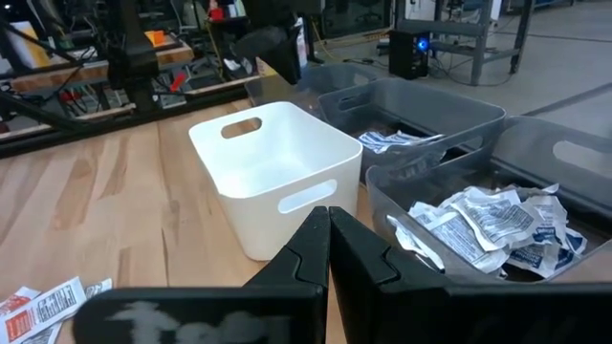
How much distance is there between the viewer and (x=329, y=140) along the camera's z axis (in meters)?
0.341

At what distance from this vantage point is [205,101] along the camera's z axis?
700 millimetres

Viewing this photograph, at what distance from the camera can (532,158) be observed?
30.4 cm

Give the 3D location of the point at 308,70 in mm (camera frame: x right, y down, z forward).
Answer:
(8, -193, 604)

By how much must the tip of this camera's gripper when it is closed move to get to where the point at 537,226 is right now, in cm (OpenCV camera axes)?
(14.1, 1.9, 9.1)

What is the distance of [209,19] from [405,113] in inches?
158.70

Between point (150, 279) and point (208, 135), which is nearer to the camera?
point (150, 279)

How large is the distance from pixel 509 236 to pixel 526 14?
4327mm

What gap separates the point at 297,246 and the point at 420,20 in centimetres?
417.9

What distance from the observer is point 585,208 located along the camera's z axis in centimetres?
27.5

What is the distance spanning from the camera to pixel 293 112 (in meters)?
0.405

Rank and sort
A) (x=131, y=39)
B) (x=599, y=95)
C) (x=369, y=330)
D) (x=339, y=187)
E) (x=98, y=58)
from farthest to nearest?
(x=599, y=95), (x=98, y=58), (x=131, y=39), (x=339, y=187), (x=369, y=330)

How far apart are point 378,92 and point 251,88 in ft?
0.726

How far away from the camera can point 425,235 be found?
0.620 feet

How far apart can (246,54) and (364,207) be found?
0.233 m

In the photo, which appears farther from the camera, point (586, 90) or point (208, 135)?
point (586, 90)

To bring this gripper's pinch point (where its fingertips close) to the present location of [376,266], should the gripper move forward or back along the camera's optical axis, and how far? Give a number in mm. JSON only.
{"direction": "back", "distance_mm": 44}

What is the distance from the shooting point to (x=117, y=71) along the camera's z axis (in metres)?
0.616

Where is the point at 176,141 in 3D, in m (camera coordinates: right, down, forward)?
(-0.228, -0.050, 0.553)

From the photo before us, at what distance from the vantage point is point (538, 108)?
2707 millimetres

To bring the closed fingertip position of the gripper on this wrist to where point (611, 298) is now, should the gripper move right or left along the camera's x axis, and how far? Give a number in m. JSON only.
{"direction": "right", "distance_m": 0.024}

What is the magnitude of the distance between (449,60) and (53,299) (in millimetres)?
4582

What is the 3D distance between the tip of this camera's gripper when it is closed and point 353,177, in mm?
178

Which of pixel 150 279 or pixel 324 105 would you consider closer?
pixel 150 279

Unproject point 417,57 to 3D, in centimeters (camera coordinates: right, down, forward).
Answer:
(127.4, -126.2, 348.6)

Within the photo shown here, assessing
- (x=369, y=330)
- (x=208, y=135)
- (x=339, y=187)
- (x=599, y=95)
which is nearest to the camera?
(x=369, y=330)

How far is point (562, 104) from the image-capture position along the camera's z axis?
2732 mm
